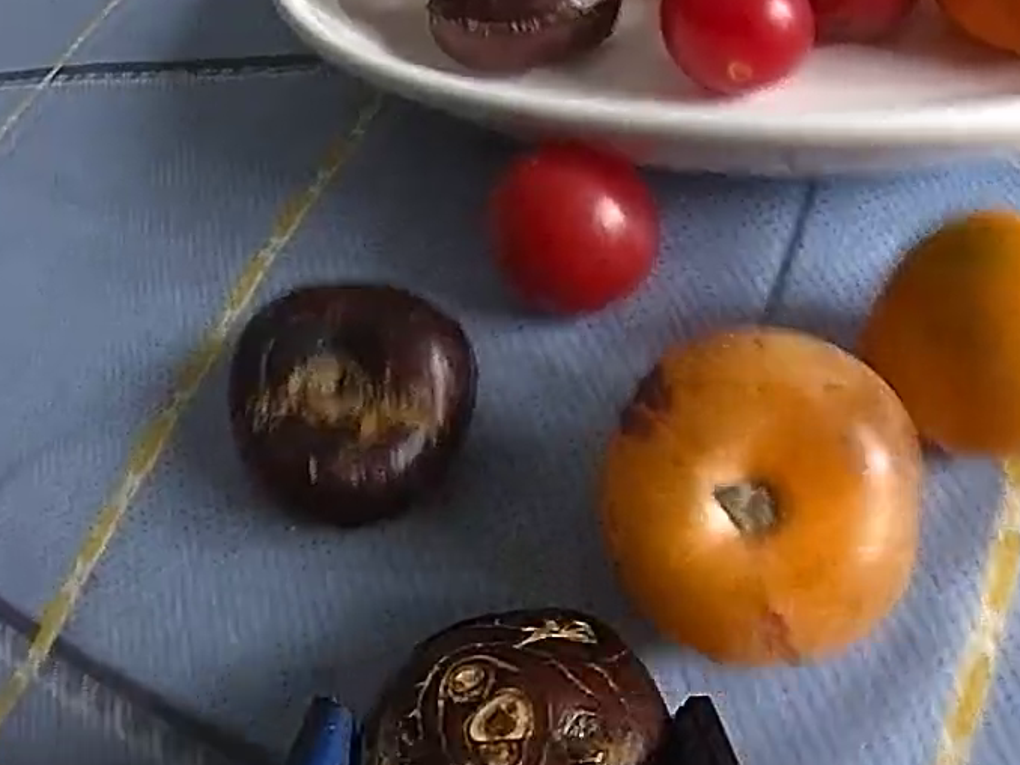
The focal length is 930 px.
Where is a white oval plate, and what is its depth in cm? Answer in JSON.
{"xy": [813, 127], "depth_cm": 12.8}
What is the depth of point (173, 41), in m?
0.264
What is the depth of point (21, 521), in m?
0.180
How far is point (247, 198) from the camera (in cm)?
21.0
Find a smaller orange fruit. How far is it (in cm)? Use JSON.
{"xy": [989, 333], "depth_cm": 11.3}
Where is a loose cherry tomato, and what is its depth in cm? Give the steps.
Location: (572, 228)
Edge pixels: (558, 144), (592, 312)
Span in pixels = √((592 - 558)² + (312 - 144)²) = 171 px
Real span ≈ 3.0 cm
Depth = focal length · real span / span in pixels = 930 · 3.0 / 171 = 16.3 cm
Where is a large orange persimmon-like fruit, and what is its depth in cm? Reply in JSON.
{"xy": [760, 496], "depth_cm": 11.0}
